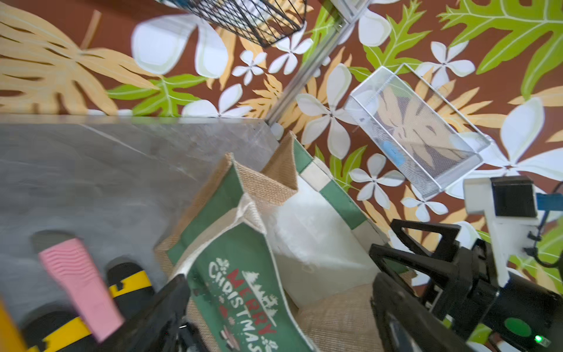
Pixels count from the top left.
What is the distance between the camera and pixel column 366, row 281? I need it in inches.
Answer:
12.0 inches
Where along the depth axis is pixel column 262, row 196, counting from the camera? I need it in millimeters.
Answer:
211 millimeters
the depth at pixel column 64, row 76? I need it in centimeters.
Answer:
30.5 centimeters
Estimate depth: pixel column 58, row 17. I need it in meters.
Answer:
0.252 meters
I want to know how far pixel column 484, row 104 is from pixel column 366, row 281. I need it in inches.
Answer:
17.3 inches
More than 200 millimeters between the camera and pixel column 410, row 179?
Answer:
Yes
